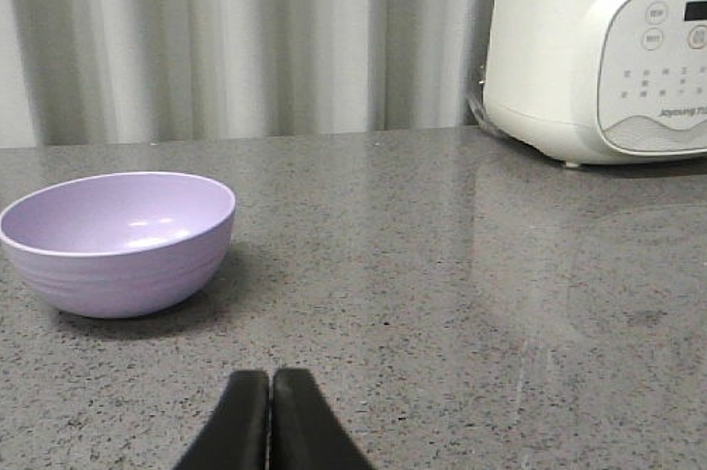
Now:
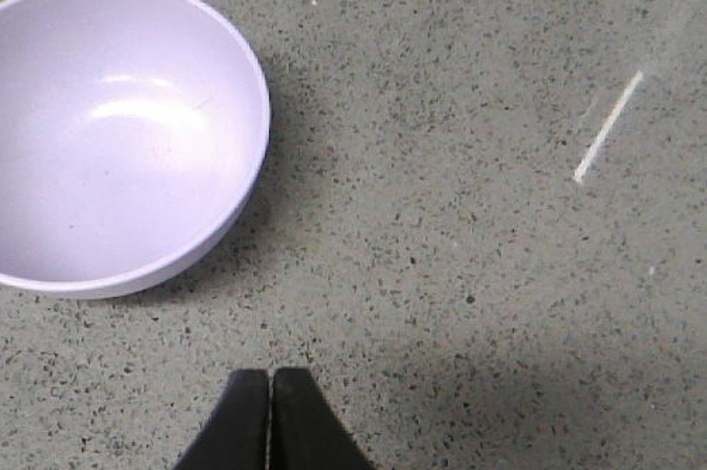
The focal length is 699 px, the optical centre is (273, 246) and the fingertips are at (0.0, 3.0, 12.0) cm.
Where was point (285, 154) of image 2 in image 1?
[248, 275]
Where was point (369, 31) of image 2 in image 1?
[304, 231]
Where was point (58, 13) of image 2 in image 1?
[110, 187]
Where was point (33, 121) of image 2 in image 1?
[80, 237]
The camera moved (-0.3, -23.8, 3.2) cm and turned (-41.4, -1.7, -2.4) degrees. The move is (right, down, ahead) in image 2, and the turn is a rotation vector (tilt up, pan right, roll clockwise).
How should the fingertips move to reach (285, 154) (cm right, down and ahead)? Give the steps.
In image 1: (248, 275)
Lens distortion: small
Corrected for the turn = (248, 275) rotated by (41.4, 1.7, 2.4) degrees = (277, -321)
Parallax in y = -321 - 154 = -475 px
Pixels from centre = -321 - 246 = -567 px
Depth = (focal length * move down - pixels from centre * move ahead) / parallax = (699 * (-23.8) - (-567) * 3.2) / (-475) = (-16636.2 - (-1814.4)) / (-475) = -14821.8 / (-475) = 31.2 cm
Right of the camera = (x - centre x) * depth / focal length = (285 - 273) * 31.2 / 699 = 0.5 cm
Down from the camera = (y - centre y) * depth / focal length = (154 - 246) * 31.2 / 699 = -4.1 cm
Offset = (right, down, depth) - fingertips = (0.5, -4.1, 31.2) - (0.0, 3.0, 12.0) = (0.5, -7.1, 19.2) cm
Would closing now pinch that exact spot? no
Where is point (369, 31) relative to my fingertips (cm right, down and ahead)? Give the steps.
In image 1: (304, 231)
Lens distortion: small
Corrected for the turn = (304, 231) rotated by (41.4, 1.7, 2.4) degrees = (355, -395)
Parallax in y = -395 - 31 = -426 px
Pixels from centre = -395 - 246 = -641 px
Depth = (focal length * move down - pixels from centre * move ahead) / parallax = (699 * (-23.8) - (-641) * 3.2) / (-426) = (-16636.2 - (-2051.2)) / (-426) = -14585 / (-426) = 34.2 cm
Right of the camera = (x - centre x) * depth / focal length = (369 - 273) * 34.2 / 699 = 4.7 cm
Down from the camera = (y - centre y) * depth / focal length = (31 - 246) * 34.2 / 699 = -10.5 cm
Offset = (right, down, depth) - fingertips = (4.7, -10.5, 34.2) - (0.0, 3.0, 12.0) = (4.7, -13.5, 22.2) cm
Would closing now pinch that exact spot? no
